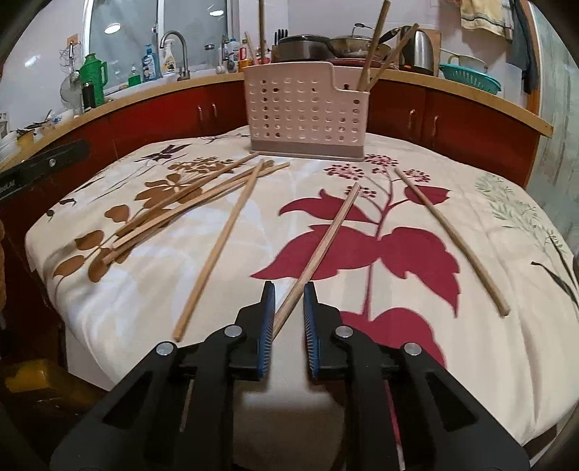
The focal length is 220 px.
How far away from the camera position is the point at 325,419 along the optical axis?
7.4 centimetres

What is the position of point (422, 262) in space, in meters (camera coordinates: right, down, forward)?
(0.101, 0.022, 0.149)

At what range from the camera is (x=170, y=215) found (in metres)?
0.203

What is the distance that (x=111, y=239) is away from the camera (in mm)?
184

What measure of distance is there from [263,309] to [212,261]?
0.080 m

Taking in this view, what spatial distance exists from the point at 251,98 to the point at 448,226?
1.025 feet

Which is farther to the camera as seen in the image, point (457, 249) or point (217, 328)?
point (457, 249)

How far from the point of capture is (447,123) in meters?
0.480

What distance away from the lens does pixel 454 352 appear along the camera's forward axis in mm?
90

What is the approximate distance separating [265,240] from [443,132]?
65.8 cm

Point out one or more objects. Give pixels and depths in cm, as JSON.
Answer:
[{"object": "pink perforated utensil holder", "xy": [307, 109], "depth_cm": 28.0}]

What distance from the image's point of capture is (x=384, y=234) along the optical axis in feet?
0.581

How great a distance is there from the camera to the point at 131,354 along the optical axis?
9.4 cm

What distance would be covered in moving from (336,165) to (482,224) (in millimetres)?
212

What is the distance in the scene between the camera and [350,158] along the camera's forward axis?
1.023ft

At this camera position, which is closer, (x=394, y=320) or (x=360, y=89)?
(x=394, y=320)

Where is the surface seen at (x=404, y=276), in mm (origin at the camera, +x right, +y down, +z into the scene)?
(80, 31, 141)

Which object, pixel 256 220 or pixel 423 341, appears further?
pixel 256 220
